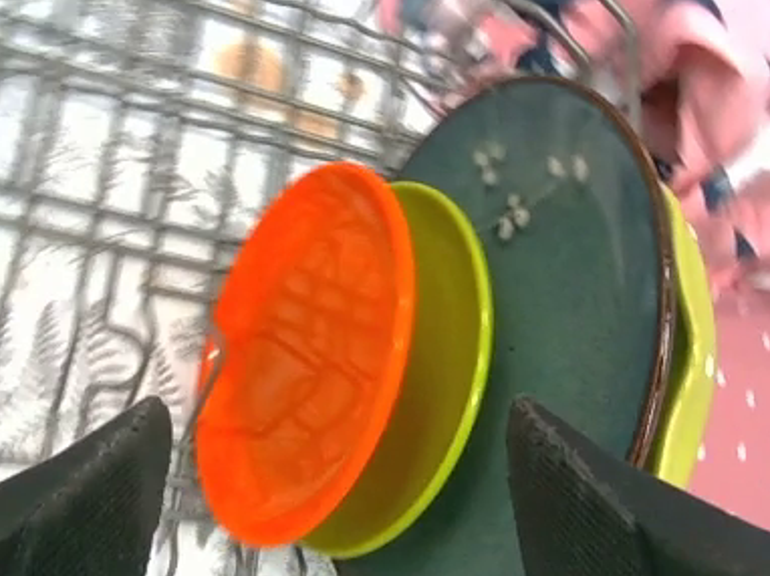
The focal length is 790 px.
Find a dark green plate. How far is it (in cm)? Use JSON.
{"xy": [581, 280], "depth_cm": 25.7}
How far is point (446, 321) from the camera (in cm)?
27.9
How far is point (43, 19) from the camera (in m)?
0.380
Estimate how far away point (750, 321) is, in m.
0.497
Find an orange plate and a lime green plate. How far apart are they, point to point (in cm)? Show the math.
Orange plate: at (313, 317), depth ≈ 32.5 cm
Lime green plate: at (408, 472), depth ≈ 27.2 cm
Gap across the image ≈ 6.3 cm
Depth gap = 32.5 − 27.2 = 5.3 cm
Straight-line distance = √(gap across the image² + depth gap²) = √(6.3² + 5.3²) = 8.2 cm
